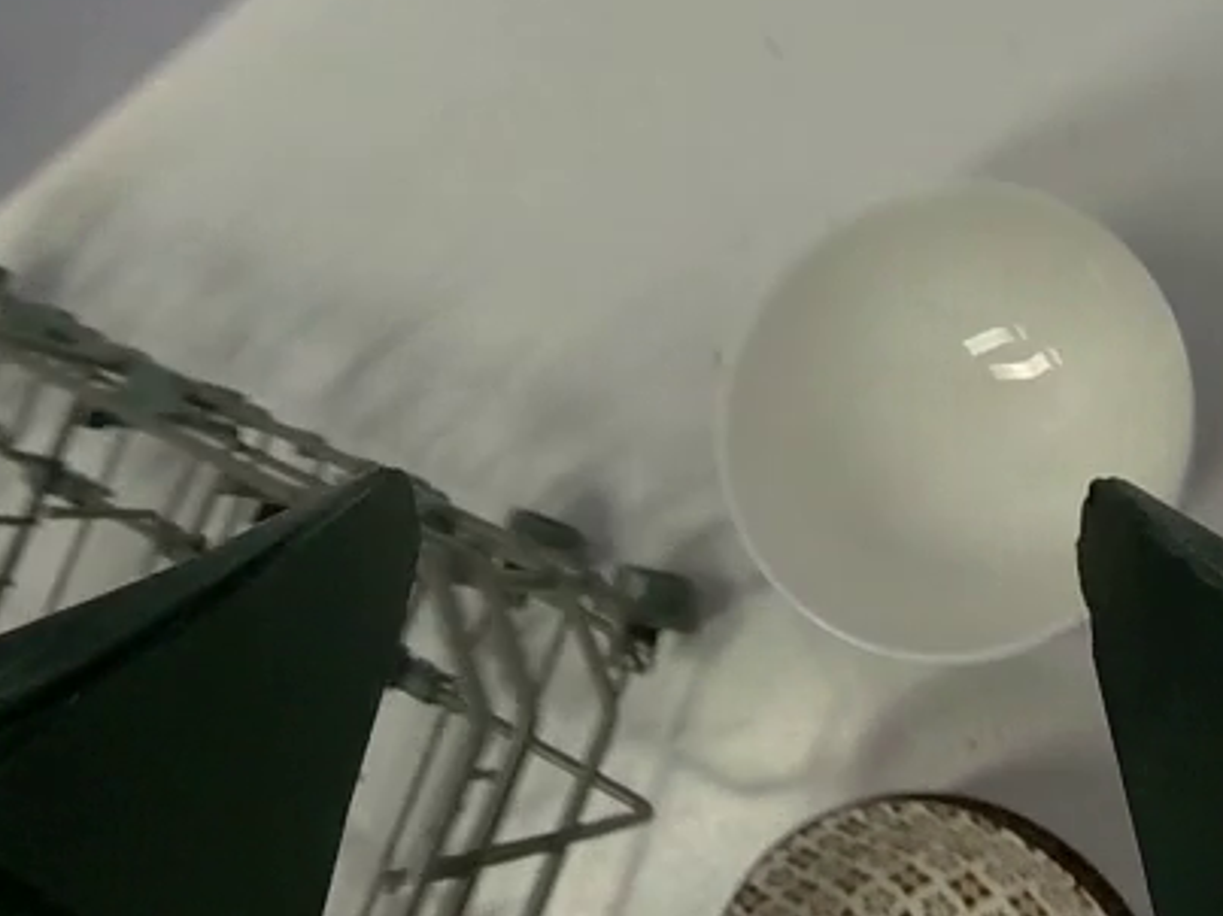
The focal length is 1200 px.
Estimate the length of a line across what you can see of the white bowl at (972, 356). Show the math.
True size ~ 11.5 cm
Edge pixels: (805, 607), (1103, 232)
Size in the image = sqrt((1103 - 805)**2 + (607 - 232)**2) = 479 px
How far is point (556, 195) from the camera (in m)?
0.455
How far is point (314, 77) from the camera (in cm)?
51.6
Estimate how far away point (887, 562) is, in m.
0.314
